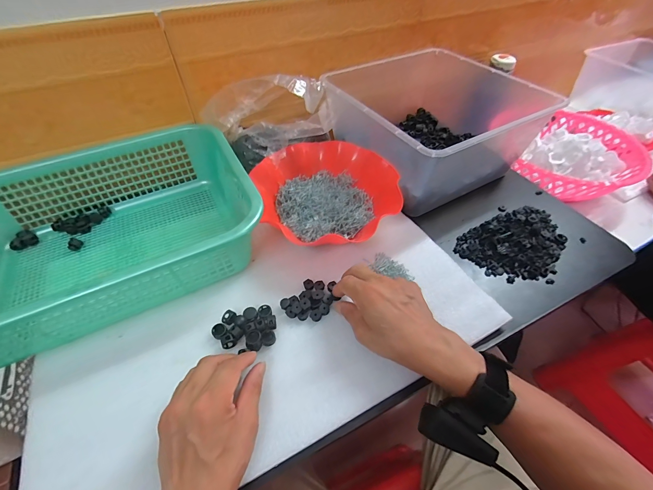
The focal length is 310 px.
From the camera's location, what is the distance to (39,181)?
0.460m

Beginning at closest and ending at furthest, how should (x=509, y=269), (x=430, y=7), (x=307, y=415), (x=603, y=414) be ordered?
(x=307, y=415)
(x=509, y=269)
(x=430, y=7)
(x=603, y=414)

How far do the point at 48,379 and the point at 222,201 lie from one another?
0.311 metres

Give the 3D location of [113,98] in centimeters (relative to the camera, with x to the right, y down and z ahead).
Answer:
(-31.4, -21.6, 45.3)

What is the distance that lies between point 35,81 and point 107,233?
0.712ft

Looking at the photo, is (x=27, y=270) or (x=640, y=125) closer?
(x=27, y=270)

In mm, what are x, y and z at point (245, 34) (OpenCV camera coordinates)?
(-128, -330, 481)

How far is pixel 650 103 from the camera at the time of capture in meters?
0.782

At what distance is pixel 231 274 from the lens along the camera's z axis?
0.412 metres

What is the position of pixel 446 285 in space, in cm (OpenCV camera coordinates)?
(16.1, 5.5, 40.7)

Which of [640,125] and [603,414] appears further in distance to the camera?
[603,414]

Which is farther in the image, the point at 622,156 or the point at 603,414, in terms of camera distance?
the point at 603,414

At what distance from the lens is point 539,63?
0.928 metres

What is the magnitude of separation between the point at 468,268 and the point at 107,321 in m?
0.474

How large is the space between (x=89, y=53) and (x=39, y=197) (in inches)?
9.02

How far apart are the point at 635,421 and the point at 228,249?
1.150 metres

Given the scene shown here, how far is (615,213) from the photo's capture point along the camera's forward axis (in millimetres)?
674

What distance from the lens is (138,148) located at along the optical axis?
1.623 feet

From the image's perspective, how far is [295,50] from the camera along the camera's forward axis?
523 mm

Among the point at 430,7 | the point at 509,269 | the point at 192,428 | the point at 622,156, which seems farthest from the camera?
the point at 622,156

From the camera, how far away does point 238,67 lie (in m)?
0.508

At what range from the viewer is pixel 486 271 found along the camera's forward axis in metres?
0.436

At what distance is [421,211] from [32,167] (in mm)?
592
